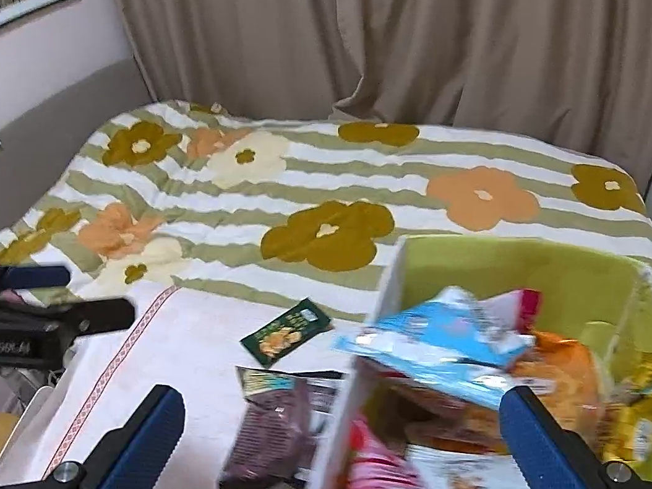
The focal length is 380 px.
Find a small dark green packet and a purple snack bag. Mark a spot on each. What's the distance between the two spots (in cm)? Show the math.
Small dark green packet: pixel (286, 333), depth: about 41.8 cm
Purple snack bag: pixel (275, 428), depth: about 27.8 cm
Offset across the image: about 5.8 cm
Depth offset = 41.8 - 27.8 = 14.0 cm
Total distance = sqrt(offset across the image^2 + depth offset^2) = sqrt(5.8^2 + 14.0^2) = 15.2 cm
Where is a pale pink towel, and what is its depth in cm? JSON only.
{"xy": [190, 354], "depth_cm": 41.7}
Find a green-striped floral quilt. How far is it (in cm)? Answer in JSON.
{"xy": [338, 205], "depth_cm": 91.3}
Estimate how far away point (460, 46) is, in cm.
107.8
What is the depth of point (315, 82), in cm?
134.3
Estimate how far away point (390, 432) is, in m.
0.262
